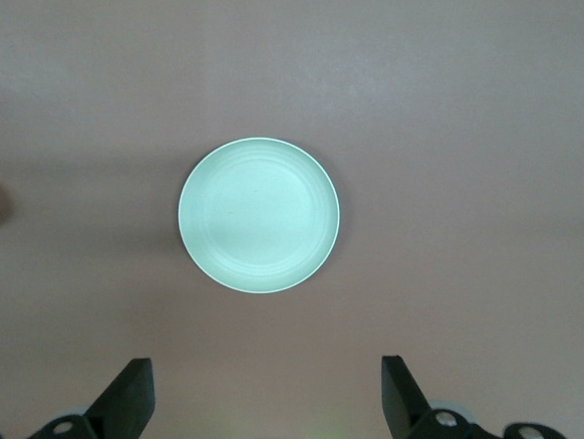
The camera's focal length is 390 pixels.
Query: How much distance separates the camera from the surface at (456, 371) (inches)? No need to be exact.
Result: 26 in
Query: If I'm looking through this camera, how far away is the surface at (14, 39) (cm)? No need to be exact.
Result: 49 cm
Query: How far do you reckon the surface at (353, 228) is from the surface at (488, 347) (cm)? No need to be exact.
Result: 32 cm
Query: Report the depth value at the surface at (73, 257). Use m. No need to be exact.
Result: 0.57 m
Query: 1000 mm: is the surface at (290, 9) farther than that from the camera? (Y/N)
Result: N
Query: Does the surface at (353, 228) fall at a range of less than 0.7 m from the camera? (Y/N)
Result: Y
